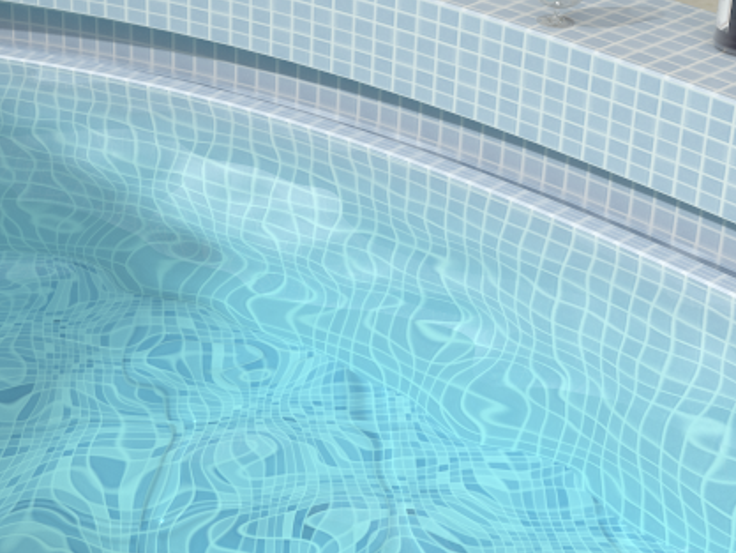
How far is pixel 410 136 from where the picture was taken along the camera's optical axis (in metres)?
3.09

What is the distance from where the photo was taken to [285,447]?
7.10 ft

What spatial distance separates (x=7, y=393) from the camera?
226cm

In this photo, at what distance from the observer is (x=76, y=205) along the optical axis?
278 cm

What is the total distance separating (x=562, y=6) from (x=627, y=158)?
29cm

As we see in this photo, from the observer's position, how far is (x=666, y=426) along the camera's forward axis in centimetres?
224

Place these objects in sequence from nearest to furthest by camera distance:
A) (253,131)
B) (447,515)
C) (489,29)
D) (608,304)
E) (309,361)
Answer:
1. (447,515)
2. (309,361)
3. (608,304)
4. (489,29)
5. (253,131)

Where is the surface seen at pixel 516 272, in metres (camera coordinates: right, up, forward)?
(0.25, 0.01, 2.62)

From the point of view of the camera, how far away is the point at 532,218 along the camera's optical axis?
9.21 ft

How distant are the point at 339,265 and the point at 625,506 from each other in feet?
2.44

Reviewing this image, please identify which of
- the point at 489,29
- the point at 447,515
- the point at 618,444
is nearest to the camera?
the point at 447,515

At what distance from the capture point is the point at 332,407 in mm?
2252

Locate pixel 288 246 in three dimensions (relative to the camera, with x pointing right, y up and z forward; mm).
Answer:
(-133, 52, 2674)

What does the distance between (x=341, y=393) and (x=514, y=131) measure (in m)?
0.73

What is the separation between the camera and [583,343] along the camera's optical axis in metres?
2.43

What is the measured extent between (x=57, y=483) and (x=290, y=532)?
32cm

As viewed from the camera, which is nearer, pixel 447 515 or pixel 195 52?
pixel 447 515

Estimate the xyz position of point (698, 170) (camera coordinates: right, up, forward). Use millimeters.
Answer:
(543, 173, 2541)

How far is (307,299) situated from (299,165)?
51 centimetres

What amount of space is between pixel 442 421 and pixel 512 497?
0.63ft

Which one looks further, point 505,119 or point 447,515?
point 505,119

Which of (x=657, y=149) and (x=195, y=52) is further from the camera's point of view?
(x=195, y=52)

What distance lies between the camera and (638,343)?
95.9 inches
